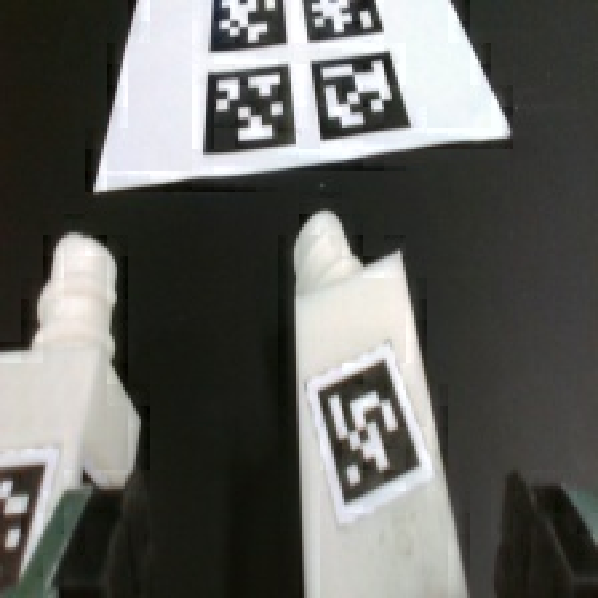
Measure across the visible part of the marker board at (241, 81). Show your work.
Physical size ≈ 21.0 cm
Edge pixels: (116, 96), (474, 55)
Size in the image = sqrt((474 - 116)^2 + (96 - 55)^2) = 360 px
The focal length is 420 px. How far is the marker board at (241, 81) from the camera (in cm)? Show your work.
Depth = focal length * physical size / size in the image = 420 * 21.0 / 360 = 24.5 cm
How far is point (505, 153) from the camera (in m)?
0.212
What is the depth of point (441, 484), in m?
0.099
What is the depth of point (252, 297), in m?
0.175
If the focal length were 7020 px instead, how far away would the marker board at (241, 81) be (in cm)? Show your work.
Depth = focal length * physical size / size in the image = 7020 * 21.0 / 360 = 409.5 cm
